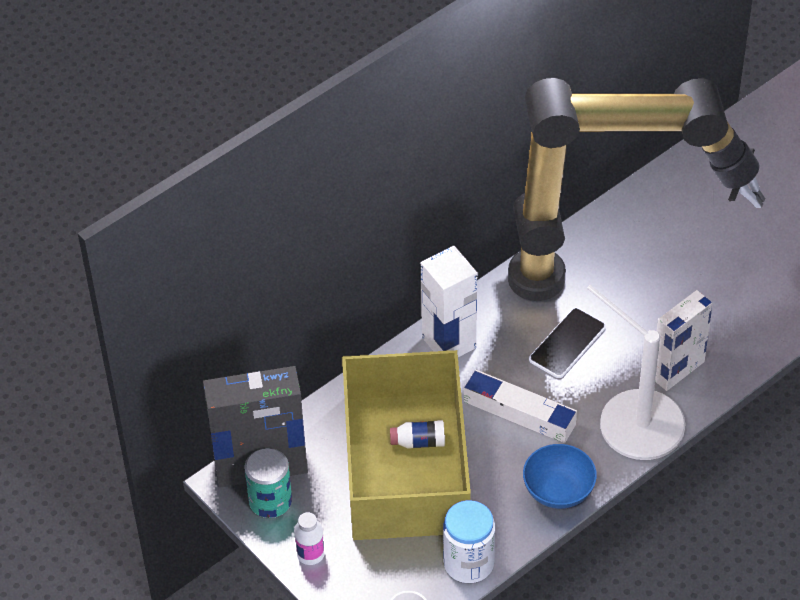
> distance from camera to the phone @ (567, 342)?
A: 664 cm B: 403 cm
B
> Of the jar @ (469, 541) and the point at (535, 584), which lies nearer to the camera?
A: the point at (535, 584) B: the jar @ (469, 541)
B
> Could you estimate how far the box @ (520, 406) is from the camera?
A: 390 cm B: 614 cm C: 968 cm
A
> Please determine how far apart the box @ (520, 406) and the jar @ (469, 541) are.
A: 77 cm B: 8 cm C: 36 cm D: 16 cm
C
